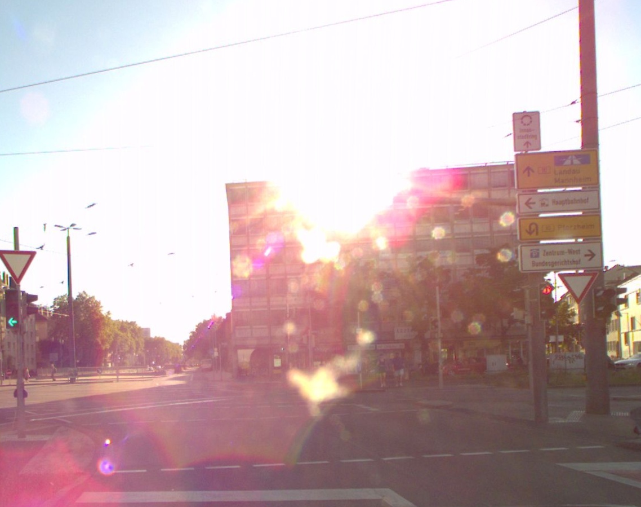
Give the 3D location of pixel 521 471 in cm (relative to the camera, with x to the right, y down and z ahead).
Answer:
(262, 289, 779)

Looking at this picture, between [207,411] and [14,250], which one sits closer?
[14,250]

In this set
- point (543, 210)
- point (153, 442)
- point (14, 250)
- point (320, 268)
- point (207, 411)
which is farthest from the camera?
point (320, 268)

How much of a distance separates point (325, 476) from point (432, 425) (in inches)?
244

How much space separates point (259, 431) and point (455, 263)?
160 feet

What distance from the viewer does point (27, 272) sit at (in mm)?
10770

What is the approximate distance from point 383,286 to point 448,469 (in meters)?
49.4

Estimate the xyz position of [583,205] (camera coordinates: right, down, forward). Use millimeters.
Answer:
(5744, -916, 14799)

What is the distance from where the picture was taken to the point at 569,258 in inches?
572

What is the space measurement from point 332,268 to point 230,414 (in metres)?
35.5

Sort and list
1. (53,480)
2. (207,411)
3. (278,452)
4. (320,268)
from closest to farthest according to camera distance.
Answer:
1. (53,480)
2. (278,452)
3. (207,411)
4. (320,268)

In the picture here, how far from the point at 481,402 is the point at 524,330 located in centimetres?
4200

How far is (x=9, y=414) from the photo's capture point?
15.6 m

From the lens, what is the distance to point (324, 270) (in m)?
50.7

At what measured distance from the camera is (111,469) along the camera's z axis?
7.08m

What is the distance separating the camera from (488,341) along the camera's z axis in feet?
183

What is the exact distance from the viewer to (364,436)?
430 inches

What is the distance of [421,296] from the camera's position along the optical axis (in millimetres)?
49249

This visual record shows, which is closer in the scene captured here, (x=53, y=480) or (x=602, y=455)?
(x=53, y=480)

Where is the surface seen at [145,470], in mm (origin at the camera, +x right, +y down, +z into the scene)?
(-2441, 3007, 7136)

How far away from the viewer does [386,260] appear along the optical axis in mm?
57651

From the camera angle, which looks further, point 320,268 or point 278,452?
point 320,268

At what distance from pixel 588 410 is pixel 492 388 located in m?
9.23
